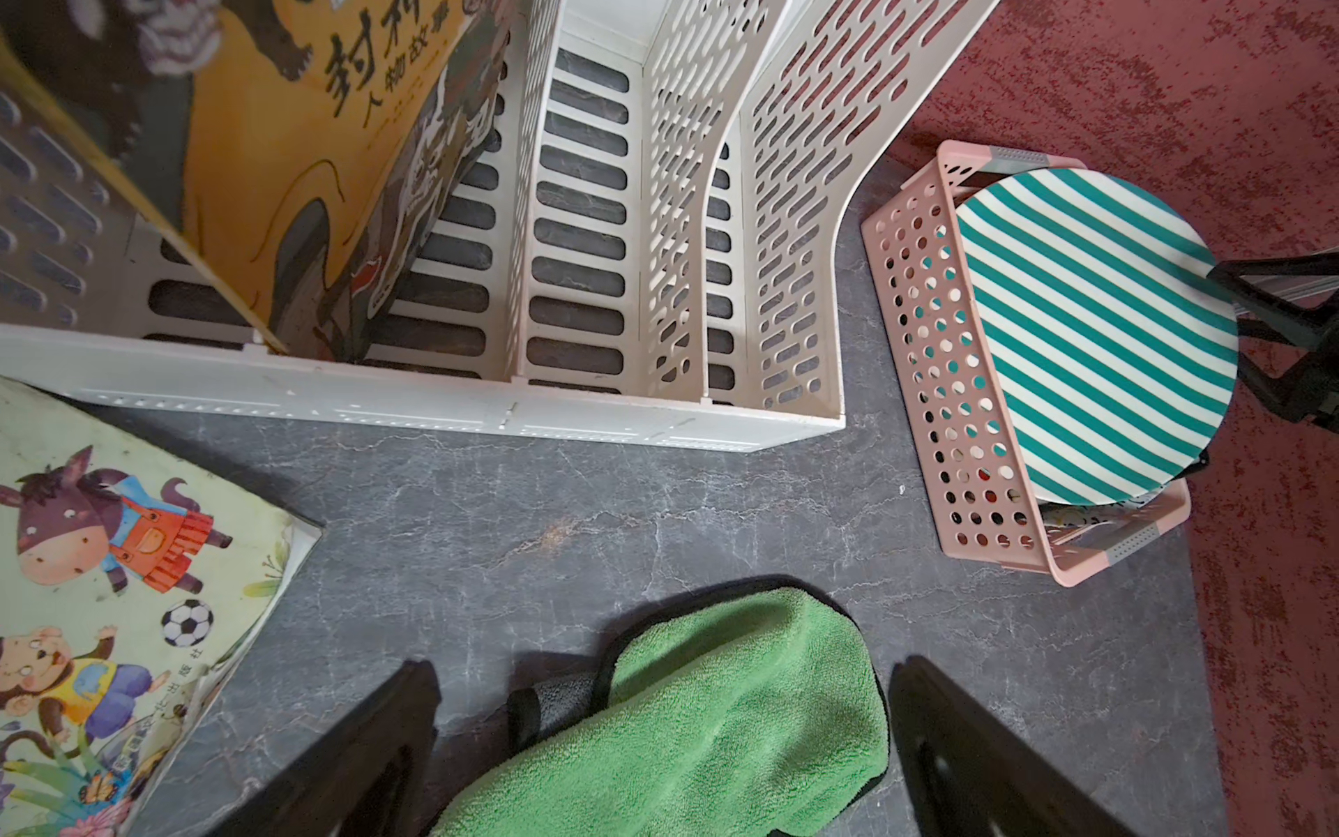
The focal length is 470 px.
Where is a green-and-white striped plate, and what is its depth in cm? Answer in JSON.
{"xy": [1109, 321], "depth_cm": 38.1}
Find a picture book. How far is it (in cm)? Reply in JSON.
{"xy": [150, 562], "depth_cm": 19.0}
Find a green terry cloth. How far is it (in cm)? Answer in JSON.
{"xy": [732, 736], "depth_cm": 26.4}
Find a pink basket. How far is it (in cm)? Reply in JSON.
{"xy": [983, 501], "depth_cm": 33.7}
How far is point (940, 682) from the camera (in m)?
0.079
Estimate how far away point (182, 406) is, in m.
0.203
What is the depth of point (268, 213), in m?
0.117
